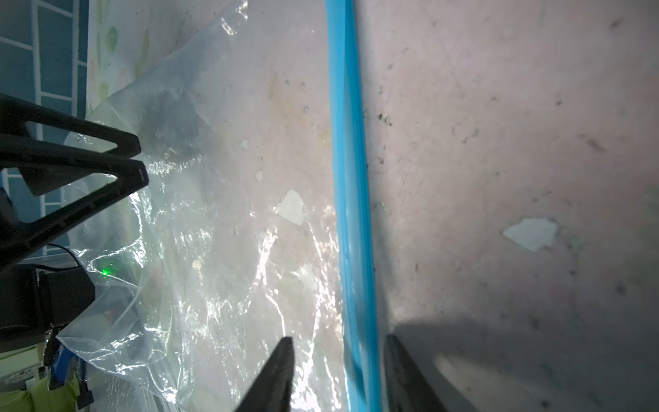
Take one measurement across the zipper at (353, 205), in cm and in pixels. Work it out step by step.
True size ≈ 1.5 cm
Edges: (335, 207), (369, 204)
Apparent size = √((369 − 335)² + (207 − 204)²) = 34 px
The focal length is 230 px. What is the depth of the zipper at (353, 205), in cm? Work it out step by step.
Depth = focal length × true size / apparent size = 230 × 1.5 / 34 = 10.1 cm
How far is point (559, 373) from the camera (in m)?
0.068
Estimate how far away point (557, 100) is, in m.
0.064
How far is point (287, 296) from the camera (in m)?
0.134
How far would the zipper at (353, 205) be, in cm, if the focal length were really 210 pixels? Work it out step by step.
Depth = focal length × true size / apparent size = 210 × 1.5 / 34 = 9.3 cm
